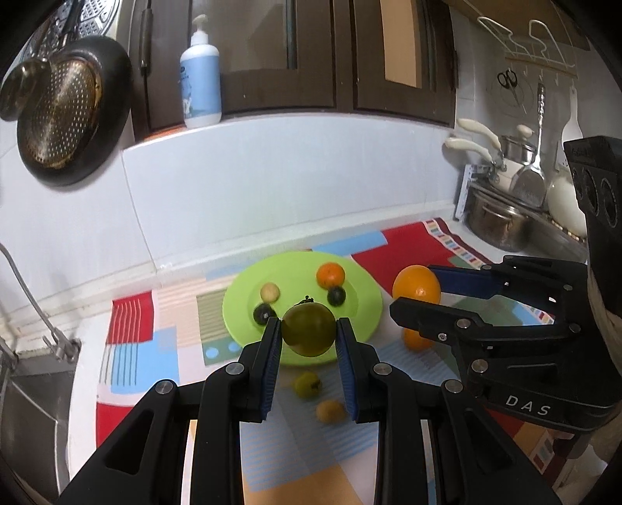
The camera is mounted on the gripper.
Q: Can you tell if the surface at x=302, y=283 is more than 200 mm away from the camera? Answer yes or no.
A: yes
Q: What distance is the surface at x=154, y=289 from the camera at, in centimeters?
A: approx. 33.8 cm
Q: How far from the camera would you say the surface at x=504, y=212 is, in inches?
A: approx. 15.7 in
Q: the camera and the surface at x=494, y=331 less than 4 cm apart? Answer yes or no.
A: no
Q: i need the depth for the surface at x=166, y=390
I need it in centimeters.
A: approx. 6.1 cm
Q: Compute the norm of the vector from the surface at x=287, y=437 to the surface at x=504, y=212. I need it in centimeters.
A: approx. 58.5 cm
